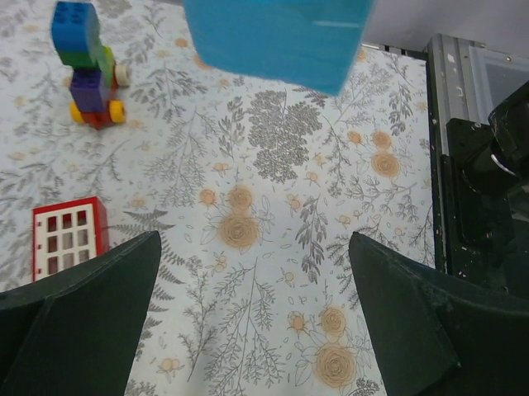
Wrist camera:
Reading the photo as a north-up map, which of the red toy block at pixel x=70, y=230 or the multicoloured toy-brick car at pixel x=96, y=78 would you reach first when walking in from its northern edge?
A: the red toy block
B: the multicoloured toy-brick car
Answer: B: the multicoloured toy-brick car
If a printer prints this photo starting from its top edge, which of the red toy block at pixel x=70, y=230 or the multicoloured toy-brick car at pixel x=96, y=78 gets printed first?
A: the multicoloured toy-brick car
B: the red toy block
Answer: A: the multicoloured toy-brick car
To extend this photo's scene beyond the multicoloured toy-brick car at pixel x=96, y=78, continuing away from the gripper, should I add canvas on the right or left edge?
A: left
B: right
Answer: A: left
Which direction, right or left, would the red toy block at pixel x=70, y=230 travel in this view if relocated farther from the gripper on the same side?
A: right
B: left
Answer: B: left
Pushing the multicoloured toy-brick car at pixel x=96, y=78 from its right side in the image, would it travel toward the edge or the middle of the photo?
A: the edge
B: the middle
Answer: A: the edge
